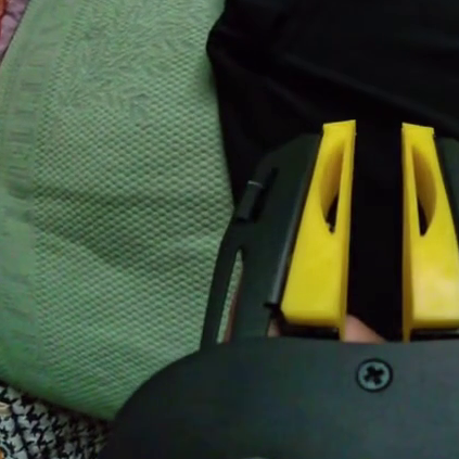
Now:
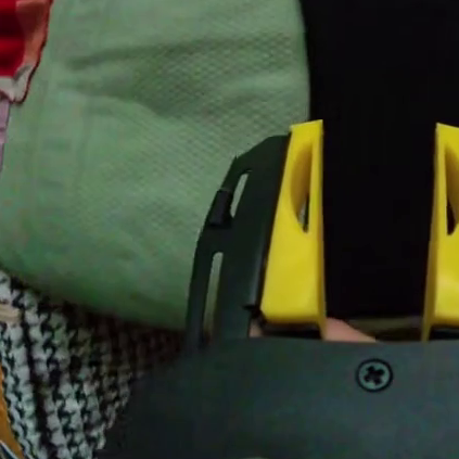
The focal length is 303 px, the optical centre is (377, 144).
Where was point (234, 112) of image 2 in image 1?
[175, 270]
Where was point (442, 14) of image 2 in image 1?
[369, 173]
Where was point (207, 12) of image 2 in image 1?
[137, 161]
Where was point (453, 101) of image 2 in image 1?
[374, 265]
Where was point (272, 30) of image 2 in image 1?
[202, 190]
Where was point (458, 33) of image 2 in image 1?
[383, 193]
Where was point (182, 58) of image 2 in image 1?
[119, 210]
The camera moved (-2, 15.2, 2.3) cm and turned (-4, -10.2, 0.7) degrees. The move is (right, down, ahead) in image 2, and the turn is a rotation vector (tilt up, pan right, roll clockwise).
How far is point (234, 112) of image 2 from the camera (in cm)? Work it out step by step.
Same point in image 1: (175, 270)
Lens distortion: too large to triangulate
Estimated depth ≈ 28.9 cm
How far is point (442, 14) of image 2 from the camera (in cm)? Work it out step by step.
Same point in image 1: (369, 173)
Lens distortion: too large to triangulate
Estimated depth ≈ 31.2 cm
